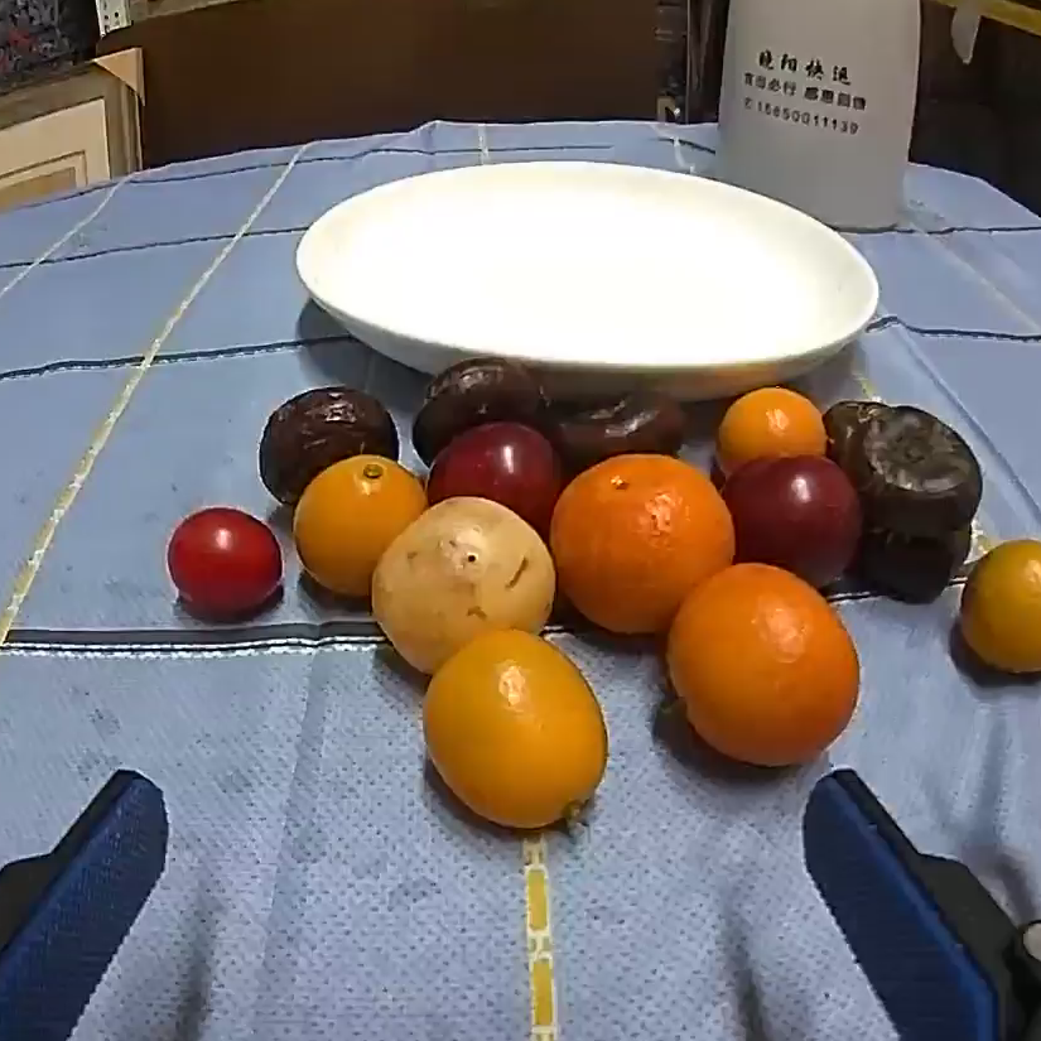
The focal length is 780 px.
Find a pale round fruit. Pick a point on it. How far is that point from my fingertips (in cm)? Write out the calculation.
Where the fingertips would meet: pixel (481, 766), depth ≈ 13.1 cm
Pale round fruit: pixel (462, 582), depth ≈ 17.1 cm
Ahead = object depth − fingertip depth = 17.1 − 13.1 = 4.0 cm
Right of the fingertips ≈ -0.4 cm
Down from the fingertips ≈ -3.1 cm
Total distance = √(ahead² + right² + down²) = √(4.0² + (-0.4)² + (-3.1)²) = 5.1 cm
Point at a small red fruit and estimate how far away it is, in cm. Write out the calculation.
Position in the image: (226, 560)
Opposite edges: (225, 507), (225, 621)
Apparent size = 621 − 507 = 114 px
Physical size ≈ 3.0 cm
Distance from the camera = focal length × physical size ÷ apparent size = 780 × 3.0 ÷ 114 = 20.5 cm
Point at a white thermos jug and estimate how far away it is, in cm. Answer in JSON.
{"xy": [820, 48], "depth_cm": 37.0}
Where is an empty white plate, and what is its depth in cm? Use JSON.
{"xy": [588, 274], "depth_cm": 36.2}
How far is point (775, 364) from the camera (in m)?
0.237
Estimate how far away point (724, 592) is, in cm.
16.0
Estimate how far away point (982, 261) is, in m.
0.416
